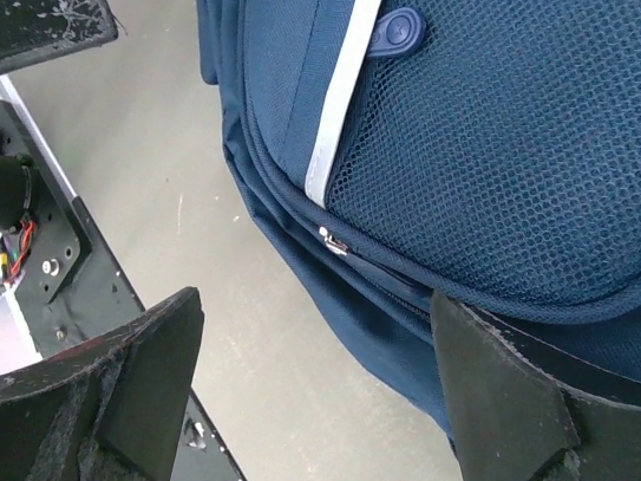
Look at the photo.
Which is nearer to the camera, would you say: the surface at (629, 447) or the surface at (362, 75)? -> surface at (629, 447)
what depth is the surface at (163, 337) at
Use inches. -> 4.4
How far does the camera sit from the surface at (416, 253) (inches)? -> 5.1
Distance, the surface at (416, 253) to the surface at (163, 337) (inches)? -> 2.7
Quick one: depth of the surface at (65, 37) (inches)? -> 5.2
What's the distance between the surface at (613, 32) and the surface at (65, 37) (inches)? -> 5.6
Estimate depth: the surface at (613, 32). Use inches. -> 4.0
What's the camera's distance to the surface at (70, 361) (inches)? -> 3.5
